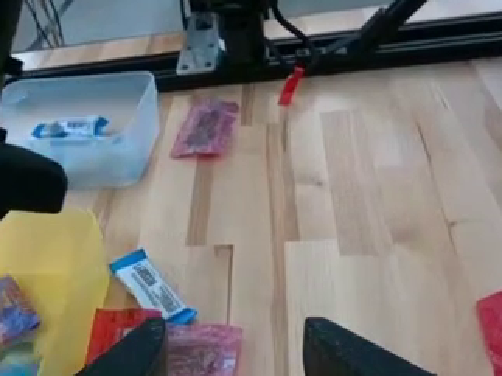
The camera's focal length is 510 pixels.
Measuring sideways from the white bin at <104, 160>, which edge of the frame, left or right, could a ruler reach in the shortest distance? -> left
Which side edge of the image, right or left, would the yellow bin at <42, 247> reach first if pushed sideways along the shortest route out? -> left
